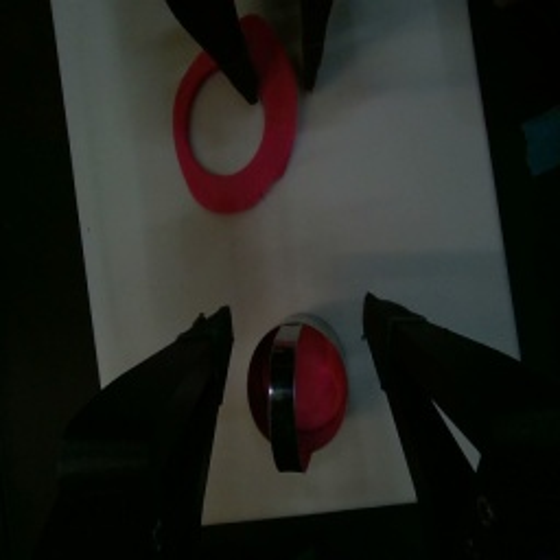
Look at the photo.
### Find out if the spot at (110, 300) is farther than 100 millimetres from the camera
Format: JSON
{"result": true}

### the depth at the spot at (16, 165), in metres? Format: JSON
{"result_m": 0.234}

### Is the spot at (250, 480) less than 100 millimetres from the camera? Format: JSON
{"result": false}

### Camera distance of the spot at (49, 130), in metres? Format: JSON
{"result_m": 0.228}

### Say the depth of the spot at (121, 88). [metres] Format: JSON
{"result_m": 0.217}

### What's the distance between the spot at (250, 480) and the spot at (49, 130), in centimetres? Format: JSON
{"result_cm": 21.6}

